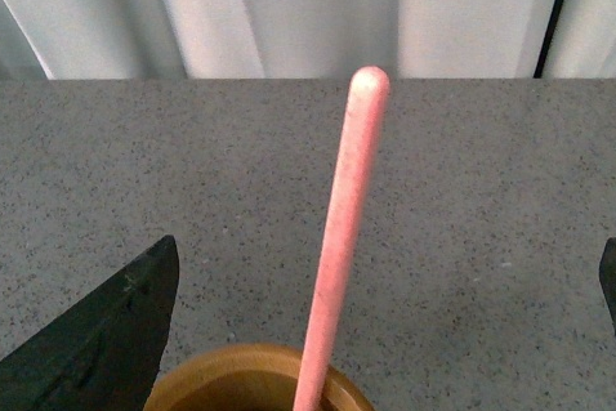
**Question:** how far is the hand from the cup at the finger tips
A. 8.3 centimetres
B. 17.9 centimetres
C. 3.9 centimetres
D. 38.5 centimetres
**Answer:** A. 8.3 centimetres

